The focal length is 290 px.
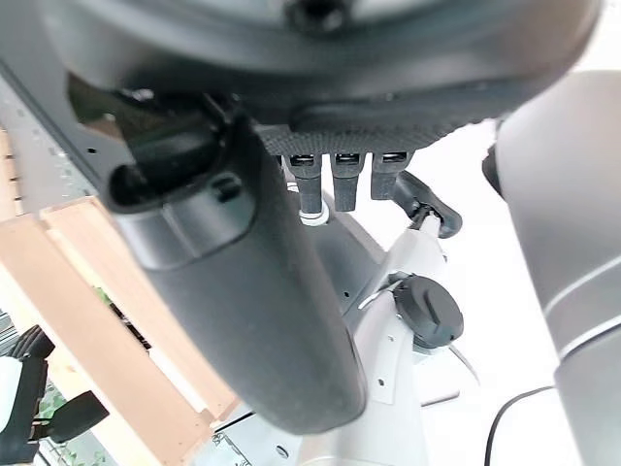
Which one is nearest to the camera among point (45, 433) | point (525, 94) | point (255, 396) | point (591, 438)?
point (525, 94)

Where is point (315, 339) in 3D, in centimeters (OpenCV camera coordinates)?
(0.2, 2.8, 8.2)

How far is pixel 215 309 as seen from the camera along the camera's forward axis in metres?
0.068

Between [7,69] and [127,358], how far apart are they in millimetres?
546

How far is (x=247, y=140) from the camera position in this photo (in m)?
0.063

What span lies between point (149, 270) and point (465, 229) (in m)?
0.693

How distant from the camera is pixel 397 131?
0.069m

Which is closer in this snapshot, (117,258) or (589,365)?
(589,365)

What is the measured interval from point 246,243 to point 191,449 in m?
0.401

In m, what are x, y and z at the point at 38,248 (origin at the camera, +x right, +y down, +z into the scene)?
(-0.358, 0.010, 0.385)

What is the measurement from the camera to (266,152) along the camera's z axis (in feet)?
0.220

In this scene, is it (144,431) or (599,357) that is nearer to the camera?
(599,357)

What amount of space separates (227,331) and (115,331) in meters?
0.395

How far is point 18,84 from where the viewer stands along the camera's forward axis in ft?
1.602

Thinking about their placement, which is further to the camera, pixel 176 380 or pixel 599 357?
pixel 176 380

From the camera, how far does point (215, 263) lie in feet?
0.208

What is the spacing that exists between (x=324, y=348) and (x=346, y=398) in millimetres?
25

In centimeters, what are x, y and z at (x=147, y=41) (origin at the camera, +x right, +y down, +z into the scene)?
(-2.5, -3.1, 4.6)

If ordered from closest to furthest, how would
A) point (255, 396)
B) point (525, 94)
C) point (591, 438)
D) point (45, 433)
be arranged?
1. point (525, 94)
2. point (255, 396)
3. point (591, 438)
4. point (45, 433)

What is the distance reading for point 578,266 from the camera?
16.1cm

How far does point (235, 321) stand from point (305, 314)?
1.9 centimetres

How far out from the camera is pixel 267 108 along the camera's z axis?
0.201 ft

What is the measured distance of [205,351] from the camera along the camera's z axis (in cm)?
7.7
